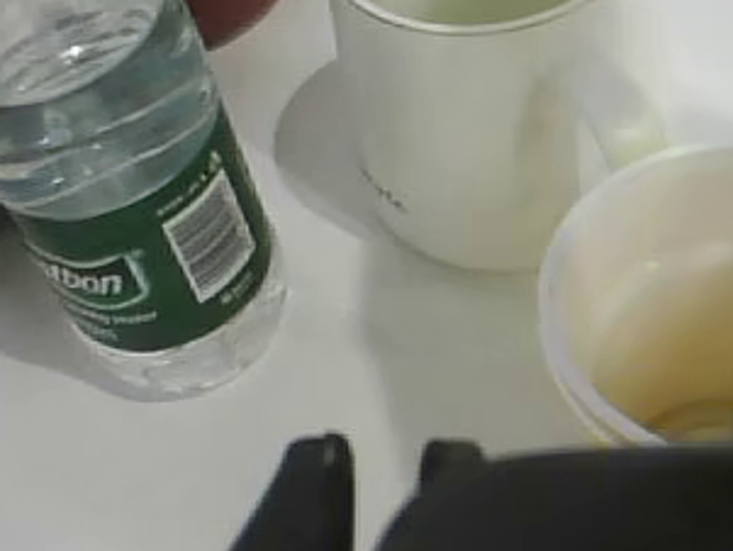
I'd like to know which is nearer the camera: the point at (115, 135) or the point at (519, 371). The point at (115, 135).
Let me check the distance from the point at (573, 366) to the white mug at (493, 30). Around 0.084 metres.
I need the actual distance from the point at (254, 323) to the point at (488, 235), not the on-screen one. Around 0.066 metres.
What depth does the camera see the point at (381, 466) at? Around 0.300 metres.
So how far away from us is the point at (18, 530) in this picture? Around 0.308 metres.
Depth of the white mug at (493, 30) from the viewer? Around 0.265 metres.
